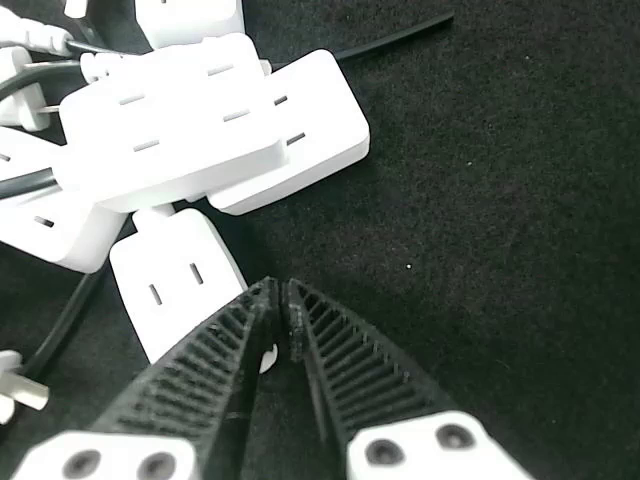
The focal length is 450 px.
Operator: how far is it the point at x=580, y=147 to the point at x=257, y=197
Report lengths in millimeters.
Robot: 104 millimeters
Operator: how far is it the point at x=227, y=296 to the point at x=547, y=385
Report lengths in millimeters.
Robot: 96 millimeters
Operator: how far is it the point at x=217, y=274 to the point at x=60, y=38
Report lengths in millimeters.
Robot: 93 millimeters
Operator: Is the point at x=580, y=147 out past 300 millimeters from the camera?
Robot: no
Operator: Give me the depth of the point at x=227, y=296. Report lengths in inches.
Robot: That's 4.8 inches.
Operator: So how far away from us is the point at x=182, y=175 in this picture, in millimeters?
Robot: The camera is 114 millimeters from the point at x=182, y=175.
